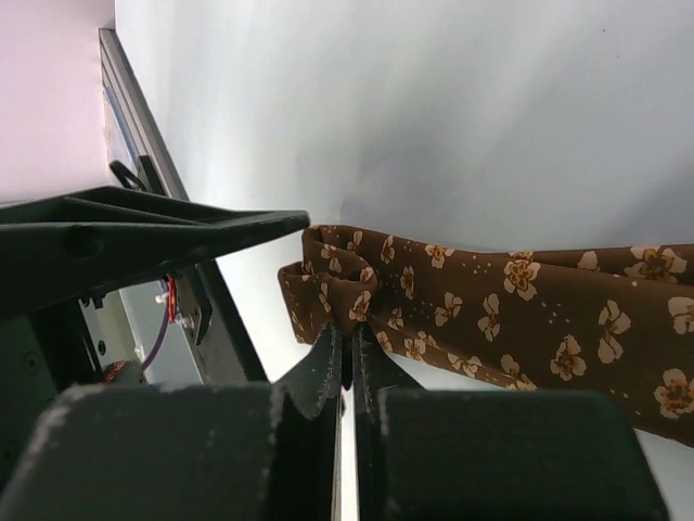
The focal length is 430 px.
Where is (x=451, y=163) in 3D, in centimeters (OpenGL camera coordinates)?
(2.9, 2.9, -12.5)

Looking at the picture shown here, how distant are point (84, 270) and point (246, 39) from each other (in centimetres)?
16.2

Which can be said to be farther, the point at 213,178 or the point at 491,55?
the point at 213,178

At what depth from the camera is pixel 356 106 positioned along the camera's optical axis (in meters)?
0.155

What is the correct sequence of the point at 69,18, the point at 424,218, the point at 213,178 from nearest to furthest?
1. the point at 424,218
2. the point at 213,178
3. the point at 69,18

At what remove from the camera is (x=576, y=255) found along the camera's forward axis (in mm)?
97

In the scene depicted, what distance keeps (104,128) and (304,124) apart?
534 millimetres

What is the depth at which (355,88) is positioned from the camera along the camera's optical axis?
15.3 cm

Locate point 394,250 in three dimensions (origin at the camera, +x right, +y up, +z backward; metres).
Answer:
(0.014, 0.003, -0.143)

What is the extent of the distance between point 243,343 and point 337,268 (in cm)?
18.0

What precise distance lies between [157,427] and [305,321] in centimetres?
13.2

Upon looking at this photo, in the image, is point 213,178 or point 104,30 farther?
point 104,30

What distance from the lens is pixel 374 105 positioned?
5.78 inches

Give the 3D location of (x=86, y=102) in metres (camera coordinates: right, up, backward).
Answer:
(-0.369, 0.212, -0.556)

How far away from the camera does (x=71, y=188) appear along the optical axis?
0.648 m

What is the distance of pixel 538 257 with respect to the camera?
0.343 feet

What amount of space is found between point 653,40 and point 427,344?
0.323 ft

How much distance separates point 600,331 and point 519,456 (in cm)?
7.3

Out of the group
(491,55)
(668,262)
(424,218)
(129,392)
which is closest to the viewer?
(129,392)

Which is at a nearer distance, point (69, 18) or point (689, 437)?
point (689, 437)

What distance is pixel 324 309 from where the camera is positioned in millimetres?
149

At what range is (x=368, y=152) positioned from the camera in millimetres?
155

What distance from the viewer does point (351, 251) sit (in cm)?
16.2
